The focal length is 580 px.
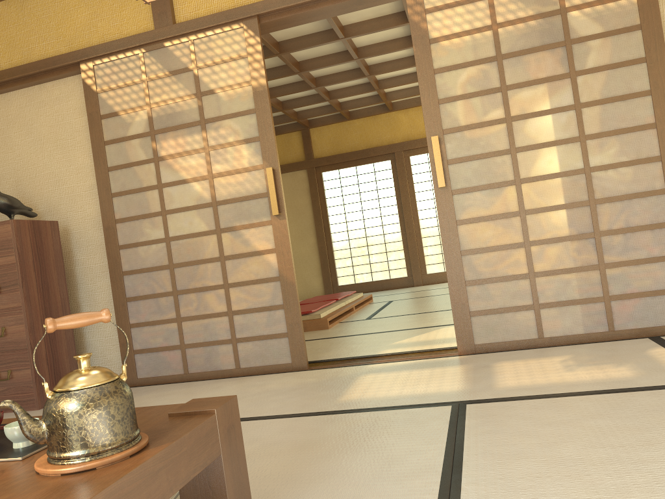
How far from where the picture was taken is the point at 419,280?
30.8ft

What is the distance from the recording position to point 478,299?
3370 millimetres

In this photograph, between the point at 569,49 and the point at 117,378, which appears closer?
the point at 117,378

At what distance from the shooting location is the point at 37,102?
419 centimetres

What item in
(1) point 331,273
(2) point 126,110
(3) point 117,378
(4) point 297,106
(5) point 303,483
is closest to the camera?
(3) point 117,378

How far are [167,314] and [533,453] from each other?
2.74 meters

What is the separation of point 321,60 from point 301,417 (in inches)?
204

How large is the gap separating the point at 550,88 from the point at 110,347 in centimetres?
334

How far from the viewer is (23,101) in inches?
166

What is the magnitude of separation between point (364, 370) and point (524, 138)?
1614mm

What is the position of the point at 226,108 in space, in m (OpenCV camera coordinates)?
(-0.69, -0.91, 3.73)

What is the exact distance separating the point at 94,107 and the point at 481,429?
331 centimetres

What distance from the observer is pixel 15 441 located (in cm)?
131

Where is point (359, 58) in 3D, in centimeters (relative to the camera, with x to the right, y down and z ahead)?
(31, -221, 667)

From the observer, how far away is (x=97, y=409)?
3.67 feet

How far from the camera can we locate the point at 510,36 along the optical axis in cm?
329

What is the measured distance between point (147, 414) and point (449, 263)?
7.42ft

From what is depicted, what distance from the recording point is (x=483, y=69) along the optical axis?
3.33 m

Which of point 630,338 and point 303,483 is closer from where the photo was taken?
point 303,483

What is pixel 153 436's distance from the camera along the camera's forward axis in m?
1.27

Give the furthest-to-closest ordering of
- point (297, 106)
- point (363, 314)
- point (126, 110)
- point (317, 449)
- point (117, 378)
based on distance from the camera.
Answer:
1. point (297, 106)
2. point (363, 314)
3. point (126, 110)
4. point (317, 449)
5. point (117, 378)

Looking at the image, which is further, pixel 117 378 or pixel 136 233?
pixel 136 233

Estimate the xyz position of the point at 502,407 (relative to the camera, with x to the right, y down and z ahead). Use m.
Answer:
(0.66, 0.61, 2.24)
